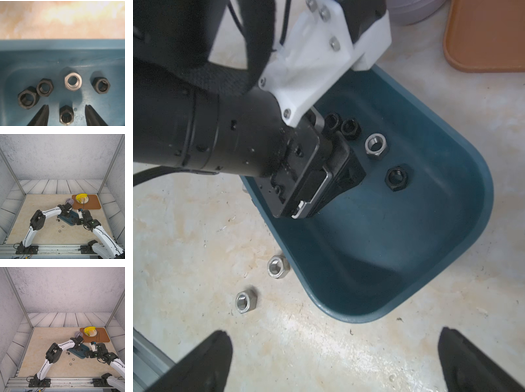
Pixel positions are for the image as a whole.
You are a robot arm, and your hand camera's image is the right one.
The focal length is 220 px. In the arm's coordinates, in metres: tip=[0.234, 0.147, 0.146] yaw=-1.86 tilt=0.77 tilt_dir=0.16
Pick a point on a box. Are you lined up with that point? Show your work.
Box: at (383, 244)
Where the gripper would land, going straight down: (375, 304)
Error right in the picture: about -0.005 m, after correcting for the viewing angle (in raw pixels, the point is right of the landing spot)
Error up in the picture: about 0.043 m
Picture right, in the arm's axes = (cos(yaw), sin(yaw)) = (cos(-1.86), sin(-1.86)) = (-0.285, -0.958)
Picture up, in the arm's axes = (-sin(yaw), cos(yaw)) = (0.958, -0.285)
Move = error right * picture right + error up * picture up = -0.005 * (-0.285, -0.958) + 0.043 * (0.958, -0.285) = (0.043, -0.007) m
Target = tip + move = (0.234, 0.147) + (0.043, -0.007) = (0.277, 0.140) m
Length of the move = sqrt(0.043^2 + (-0.007)^2) = 0.044 m
Lined up (within 0.02 m)? 0.044 >= 0.02, so no
